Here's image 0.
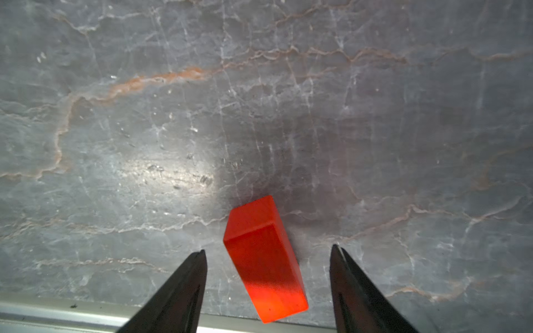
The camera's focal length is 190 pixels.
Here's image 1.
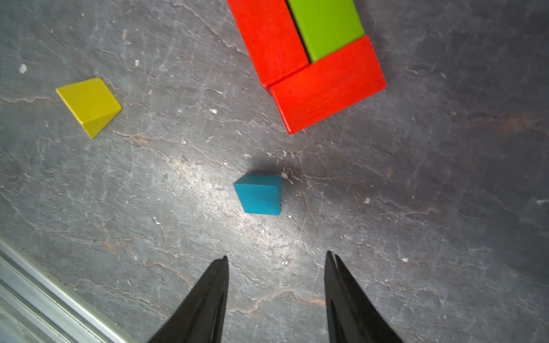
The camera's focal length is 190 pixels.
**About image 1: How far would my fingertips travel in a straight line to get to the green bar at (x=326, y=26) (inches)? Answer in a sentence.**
The fingertips are 5.0 inches from the green bar at (x=326, y=26).

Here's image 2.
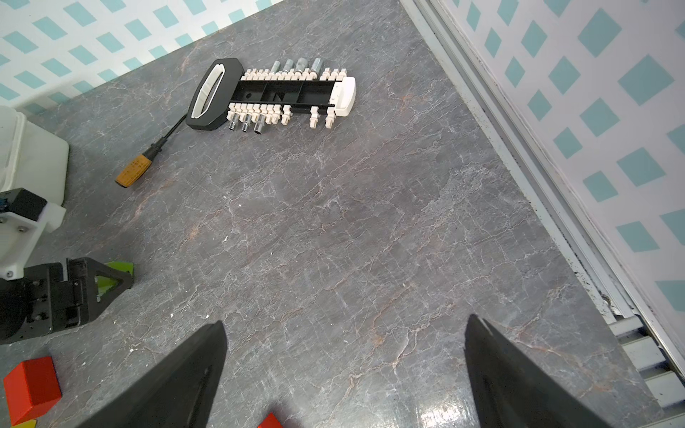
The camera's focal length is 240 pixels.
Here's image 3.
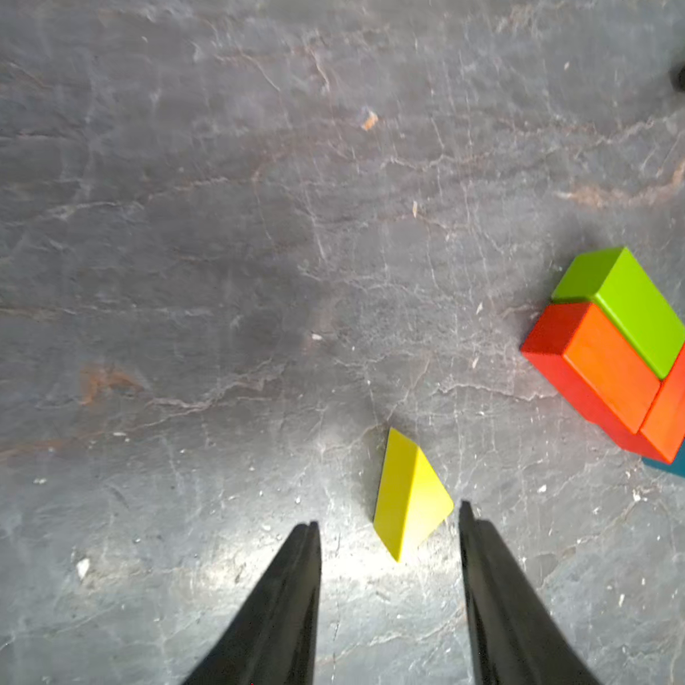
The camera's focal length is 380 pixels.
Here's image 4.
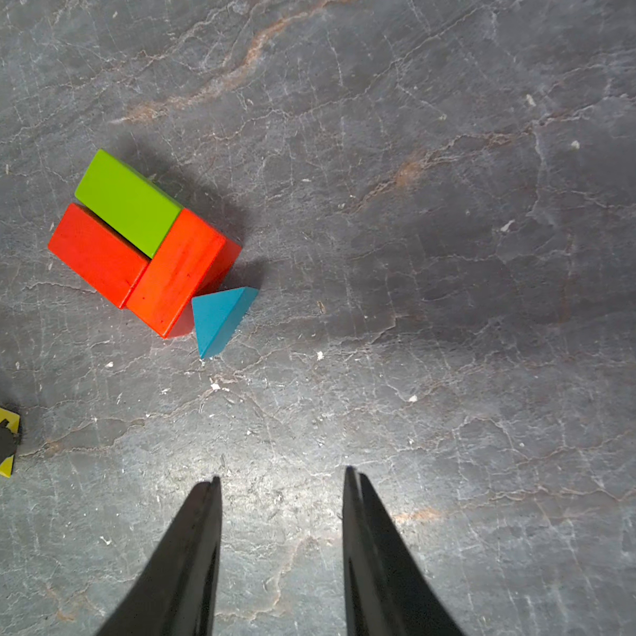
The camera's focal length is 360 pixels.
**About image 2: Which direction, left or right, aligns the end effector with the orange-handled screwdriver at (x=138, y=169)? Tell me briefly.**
Left, as far as I can tell.

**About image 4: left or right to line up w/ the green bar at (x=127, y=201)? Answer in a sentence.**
I'm going with left.

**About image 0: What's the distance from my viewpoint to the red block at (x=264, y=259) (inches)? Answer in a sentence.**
That's 3.9 inches.

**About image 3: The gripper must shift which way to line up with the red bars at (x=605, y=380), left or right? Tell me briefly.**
Right, as far as I can tell.

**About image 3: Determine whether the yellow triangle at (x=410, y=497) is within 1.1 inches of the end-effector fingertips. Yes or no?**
No.

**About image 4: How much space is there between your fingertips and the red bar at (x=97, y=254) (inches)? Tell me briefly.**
About 6.4 inches straight-line.

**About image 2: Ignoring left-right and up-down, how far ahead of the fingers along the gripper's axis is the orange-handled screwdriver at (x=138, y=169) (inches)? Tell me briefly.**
Around 11.9 inches forward.

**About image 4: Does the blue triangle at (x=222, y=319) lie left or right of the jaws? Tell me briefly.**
Easy: left.

